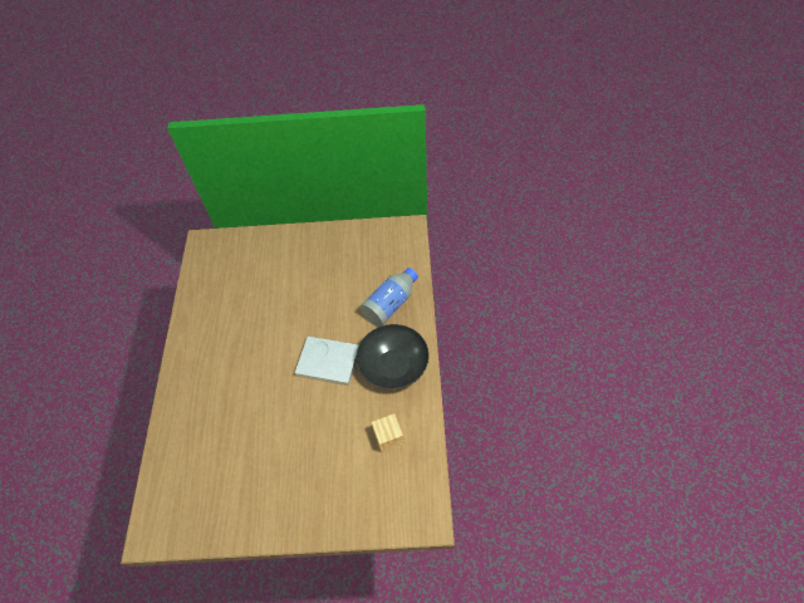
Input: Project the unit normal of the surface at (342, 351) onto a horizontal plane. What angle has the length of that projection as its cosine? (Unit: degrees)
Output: 90°
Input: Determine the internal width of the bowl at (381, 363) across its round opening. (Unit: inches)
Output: 5.2 inches
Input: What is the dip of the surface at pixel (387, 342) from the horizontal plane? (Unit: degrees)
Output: 31°
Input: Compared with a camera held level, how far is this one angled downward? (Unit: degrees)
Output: 57°
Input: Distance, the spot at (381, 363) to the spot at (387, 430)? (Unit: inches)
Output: 6.1 inches
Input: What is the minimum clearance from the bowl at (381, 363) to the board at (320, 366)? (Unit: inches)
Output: 0.5 inches
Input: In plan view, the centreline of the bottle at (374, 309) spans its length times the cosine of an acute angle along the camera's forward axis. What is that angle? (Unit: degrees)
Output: 44°
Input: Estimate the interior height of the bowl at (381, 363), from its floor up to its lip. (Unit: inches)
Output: 1.4 inches
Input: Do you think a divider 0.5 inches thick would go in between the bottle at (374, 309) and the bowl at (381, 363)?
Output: No
